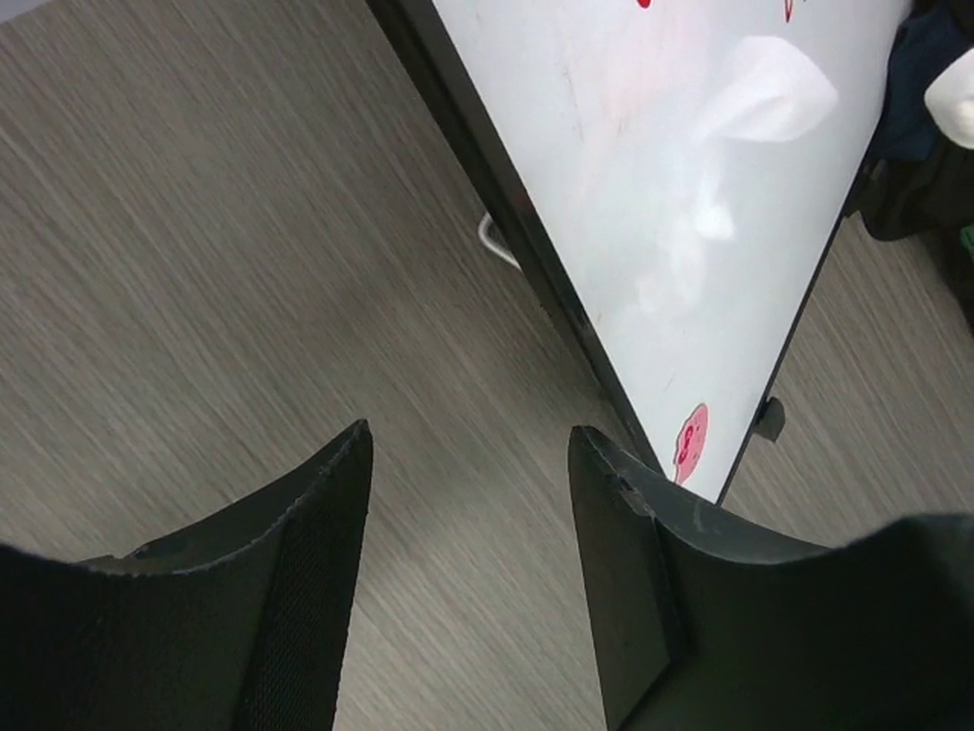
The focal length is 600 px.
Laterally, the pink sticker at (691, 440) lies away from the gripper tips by 0.072m right.
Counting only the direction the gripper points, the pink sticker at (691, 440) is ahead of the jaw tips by 0.027m.
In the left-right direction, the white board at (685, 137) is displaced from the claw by 0.049m right.
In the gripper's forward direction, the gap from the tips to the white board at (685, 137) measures 0.047m.
